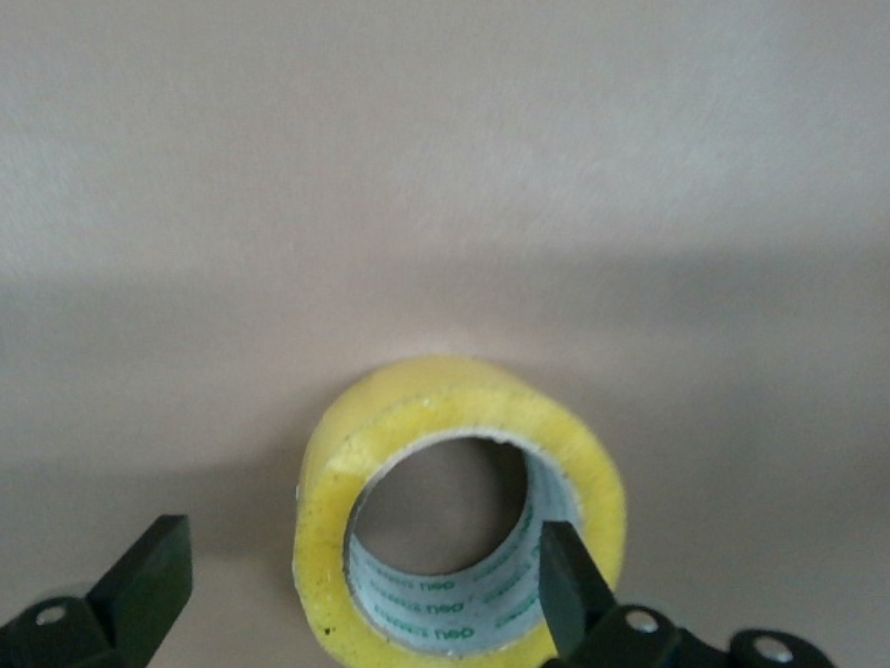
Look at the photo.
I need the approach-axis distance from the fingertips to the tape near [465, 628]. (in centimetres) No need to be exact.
~3 centimetres
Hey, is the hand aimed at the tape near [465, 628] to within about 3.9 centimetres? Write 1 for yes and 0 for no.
0
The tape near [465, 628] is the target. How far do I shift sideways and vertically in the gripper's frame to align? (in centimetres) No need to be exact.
3 centimetres to the right, 4 centimetres down
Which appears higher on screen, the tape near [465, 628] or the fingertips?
the fingertips
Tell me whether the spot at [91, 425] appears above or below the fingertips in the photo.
above
